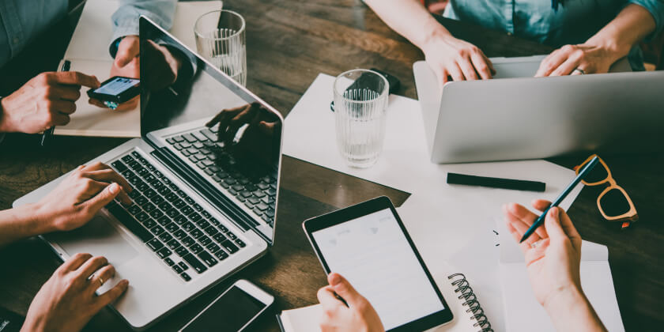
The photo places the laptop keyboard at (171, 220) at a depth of 81.5 centimeters.
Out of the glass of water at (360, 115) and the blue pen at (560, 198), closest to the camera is the blue pen.
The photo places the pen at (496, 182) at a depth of 87.4 centimeters.
